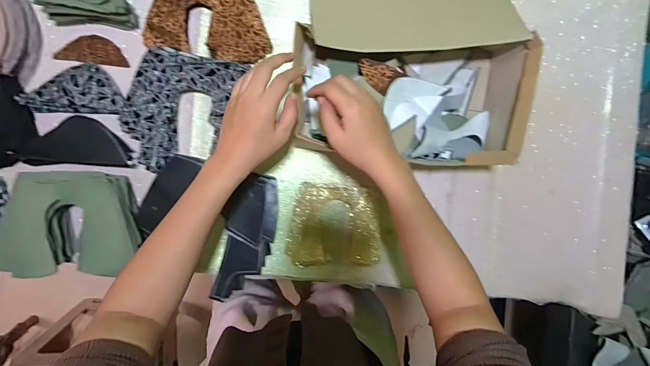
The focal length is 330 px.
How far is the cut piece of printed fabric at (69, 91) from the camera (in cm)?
49.4
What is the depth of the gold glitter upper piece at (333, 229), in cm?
54.9
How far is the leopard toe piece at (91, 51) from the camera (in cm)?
51.7
